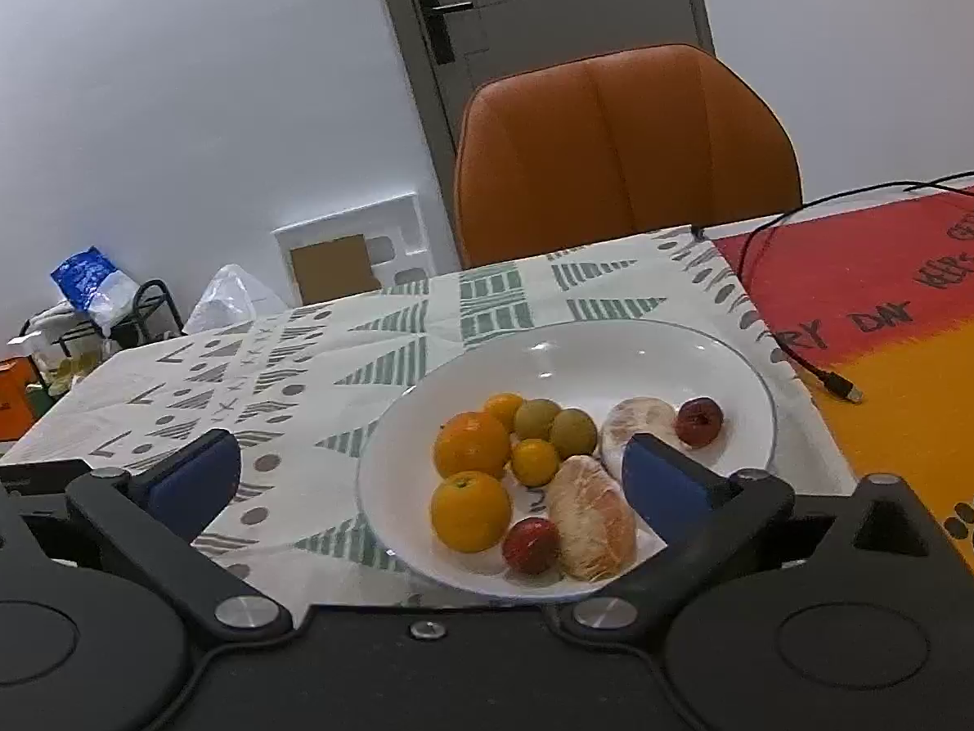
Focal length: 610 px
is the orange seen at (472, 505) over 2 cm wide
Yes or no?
yes
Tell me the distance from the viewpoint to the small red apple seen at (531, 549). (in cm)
approximately 24.1 cm
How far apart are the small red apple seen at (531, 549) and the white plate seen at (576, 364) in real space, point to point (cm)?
approximately 14.5 cm
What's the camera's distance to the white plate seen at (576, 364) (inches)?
approximately 14.3 in
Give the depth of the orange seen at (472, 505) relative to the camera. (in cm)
approximately 26.5 cm
